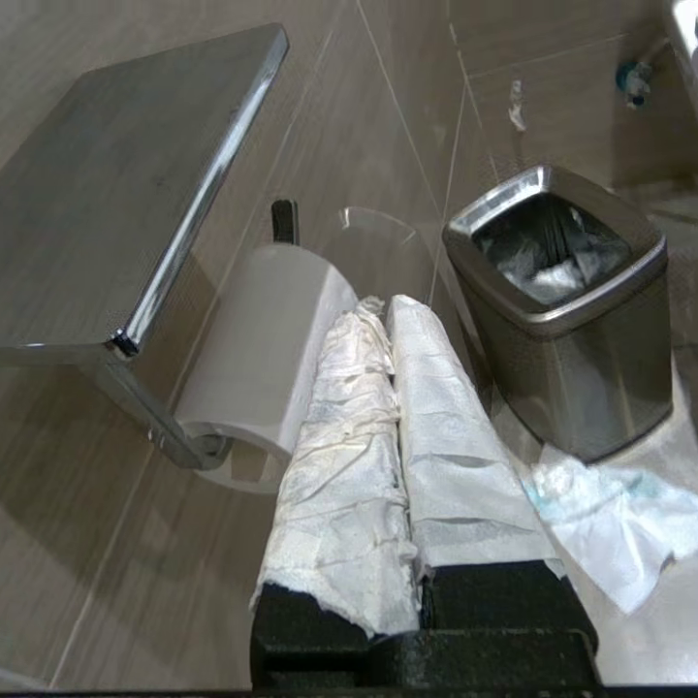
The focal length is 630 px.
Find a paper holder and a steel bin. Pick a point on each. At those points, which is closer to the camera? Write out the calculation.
Paper holder: pixel (91, 214), depth ≈ 20.4 cm
Steel bin: pixel (560, 321), depth ≈ 64.7 cm
Compare the depths: 20.4 < 64.7
Closer to the camera: paper holder
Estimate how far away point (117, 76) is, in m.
0.269
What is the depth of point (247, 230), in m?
0.396
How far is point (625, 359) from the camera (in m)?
0.700
